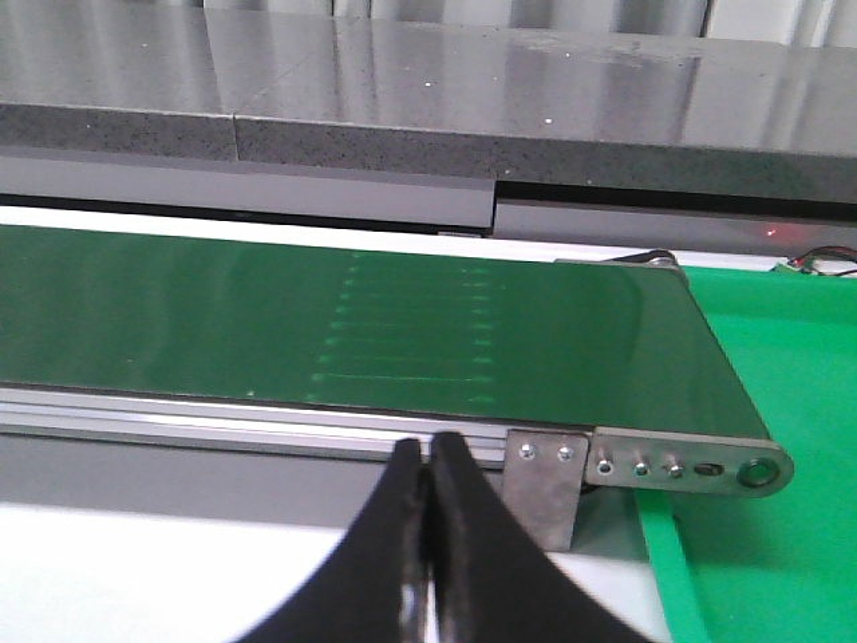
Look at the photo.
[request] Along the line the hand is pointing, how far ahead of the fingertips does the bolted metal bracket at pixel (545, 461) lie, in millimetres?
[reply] 138
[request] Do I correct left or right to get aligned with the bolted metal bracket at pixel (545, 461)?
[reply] right
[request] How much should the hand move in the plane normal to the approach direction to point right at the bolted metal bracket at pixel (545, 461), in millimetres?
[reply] right by 47 / down by 86
